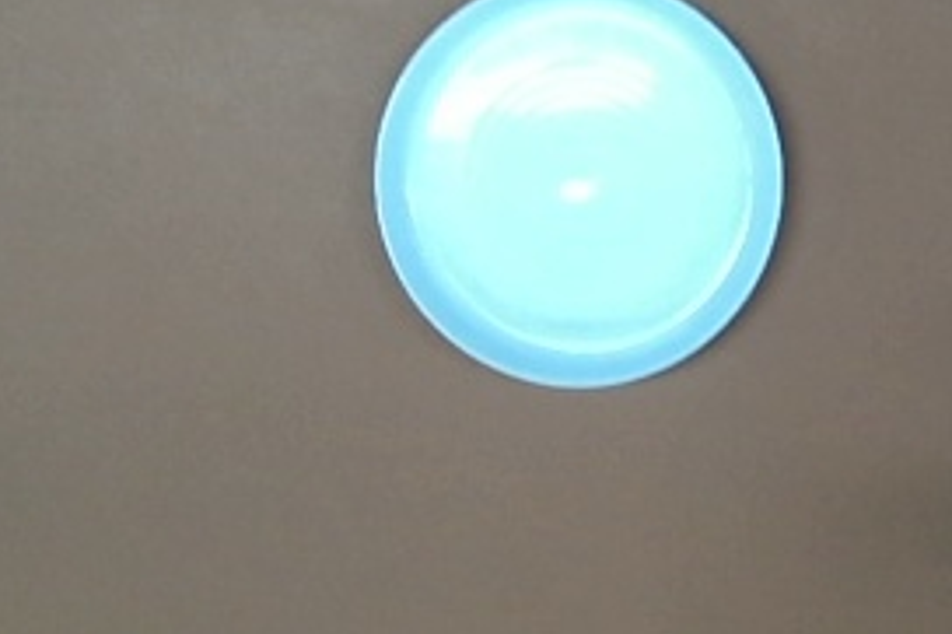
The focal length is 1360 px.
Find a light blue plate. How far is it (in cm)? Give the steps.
Pixel: (579, 180)
Edge pixels: (376, 180), (782, 180)
Apparent size = 782 − 376 = 406 px
Real size ≈ 18.5 cm
Depth = focal length × real size / apparent size = 1360 × 18.5 / 406 = 62.0 cm
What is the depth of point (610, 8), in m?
0.608
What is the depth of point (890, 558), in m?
0.637
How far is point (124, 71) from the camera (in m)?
0.644
